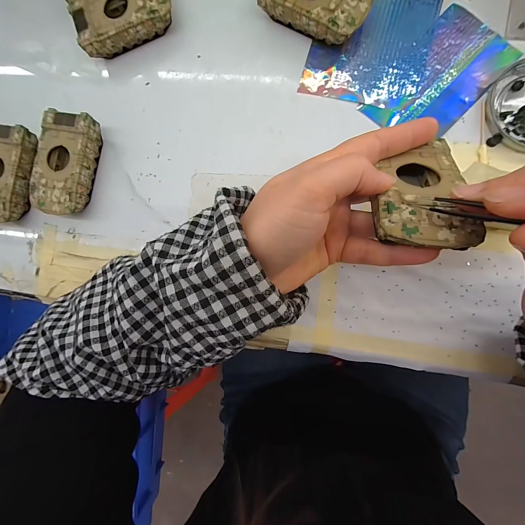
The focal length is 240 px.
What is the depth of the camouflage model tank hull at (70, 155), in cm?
24.2
